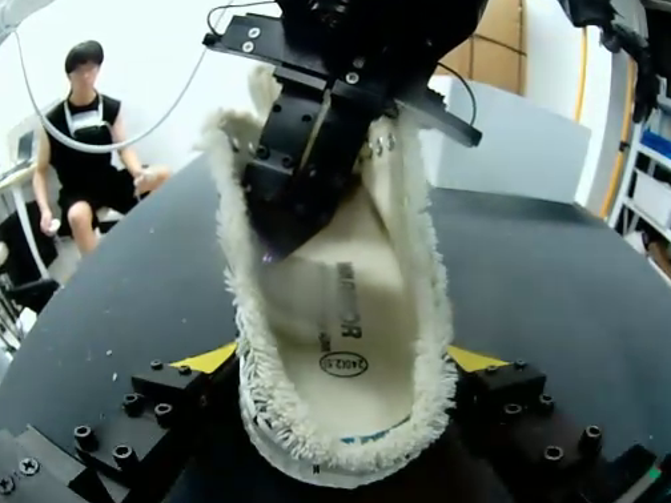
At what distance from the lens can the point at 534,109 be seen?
27.4 centimetres

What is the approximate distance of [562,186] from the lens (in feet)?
1.11

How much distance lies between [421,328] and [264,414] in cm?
5.7

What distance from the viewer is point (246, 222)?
0.324 feet

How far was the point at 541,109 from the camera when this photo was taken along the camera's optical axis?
0.896ft

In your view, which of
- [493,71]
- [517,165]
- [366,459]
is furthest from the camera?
[493,71]

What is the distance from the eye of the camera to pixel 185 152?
1.41m

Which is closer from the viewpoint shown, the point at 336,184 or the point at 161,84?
the point at 336,184

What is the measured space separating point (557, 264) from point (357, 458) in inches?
9.60

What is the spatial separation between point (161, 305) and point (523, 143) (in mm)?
434

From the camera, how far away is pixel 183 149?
1401mm

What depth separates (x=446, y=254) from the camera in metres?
0.20

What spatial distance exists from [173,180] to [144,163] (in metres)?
1.51

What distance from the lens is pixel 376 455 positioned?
65 mm

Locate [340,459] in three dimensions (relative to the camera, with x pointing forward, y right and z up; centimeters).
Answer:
(6.5, 0.1, -6.0)

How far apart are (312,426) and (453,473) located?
0.06 metres

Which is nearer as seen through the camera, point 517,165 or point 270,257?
point 270,257

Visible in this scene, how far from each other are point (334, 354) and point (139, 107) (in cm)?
186.2

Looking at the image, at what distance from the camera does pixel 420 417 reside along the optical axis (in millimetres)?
72

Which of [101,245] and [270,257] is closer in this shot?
[270,257]

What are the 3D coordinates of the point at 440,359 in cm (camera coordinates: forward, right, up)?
(8.2, 3.4, -3.5)

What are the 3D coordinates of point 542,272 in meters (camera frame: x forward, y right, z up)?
(0.189, 0.173, -0.017)

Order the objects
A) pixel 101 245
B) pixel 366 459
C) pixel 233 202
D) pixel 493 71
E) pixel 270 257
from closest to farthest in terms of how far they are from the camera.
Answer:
1. pixel 366 459
2. pixel 233 202
3. pixel 270 257
4. pixel 101 245
5. pixel 493 71
